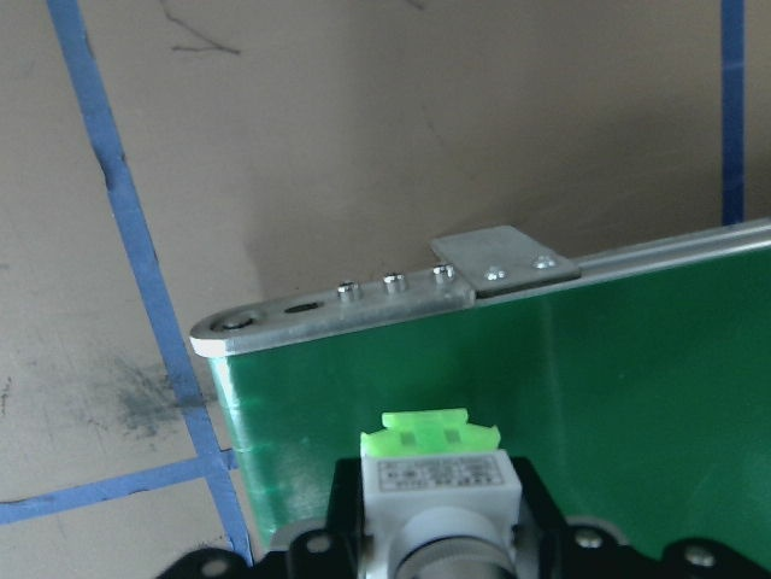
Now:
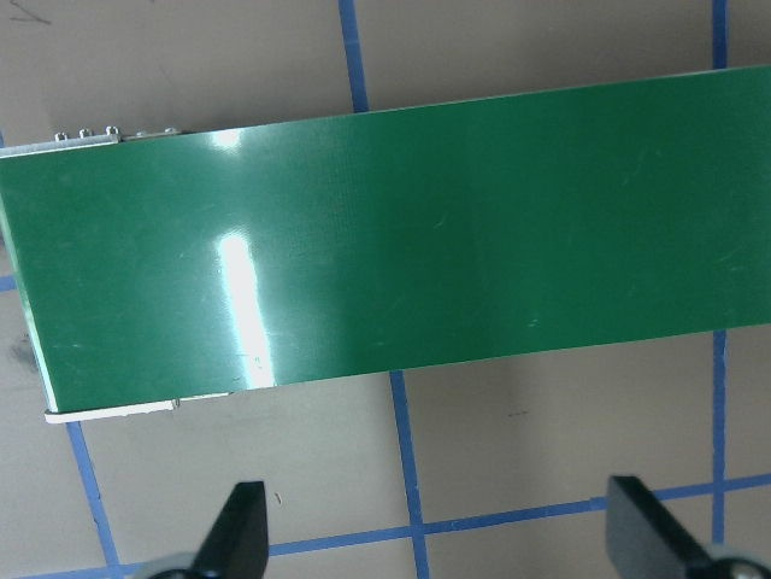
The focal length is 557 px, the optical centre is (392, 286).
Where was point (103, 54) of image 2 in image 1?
[331, 104]
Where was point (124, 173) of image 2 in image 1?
[473, 350]
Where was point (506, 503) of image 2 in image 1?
out of view
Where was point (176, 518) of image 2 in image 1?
out of view
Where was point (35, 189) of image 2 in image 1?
[310, 394]
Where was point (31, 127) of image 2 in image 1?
[207, 232]
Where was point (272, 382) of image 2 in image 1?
out of view
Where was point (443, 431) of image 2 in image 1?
out of view
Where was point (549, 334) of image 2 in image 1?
out of view
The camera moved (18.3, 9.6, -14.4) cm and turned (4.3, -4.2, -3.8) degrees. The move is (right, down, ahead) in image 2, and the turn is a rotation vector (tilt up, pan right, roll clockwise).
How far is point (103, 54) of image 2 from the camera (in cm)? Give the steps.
In image 1: (331, 104)
Lens distortion: small
Corrected for the turn = (331, 104) rotated by (-4.3, 4.2, 3.8) degrees = (383, 148)
Parallax in x = 383 - 103 = 280 px
Pixels from centre = 383 - 392 = -9 px
Depth = (focal length * move right - pixels from centre * move ahead) / parallax = (557 * 18.3 - (-9) * (-14.4)) / 280 = (10193.1 - 129.6) / 280 = 10063.5 / 280 = 35.9 cm
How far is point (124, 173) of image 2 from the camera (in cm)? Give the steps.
In image 1: (473, 350)
Lens distortion: small
Corrected for the turn = (473, 350) rotated by (-4.3, 4.2, 3.8) degrees = (510, 401)
Parallax in x = 510 - 124 = 386 px
Pixels from centre = 510 - 392 = 118 px
Depth = (focal length * move right - pixels from centre * move ahead) / parallax = (557 * 18.3 - 118 * (-14.4)) / 386 = (10193.1 - (-1699.2)) / 386 = 11892.3 / 386 = 30.8 cm
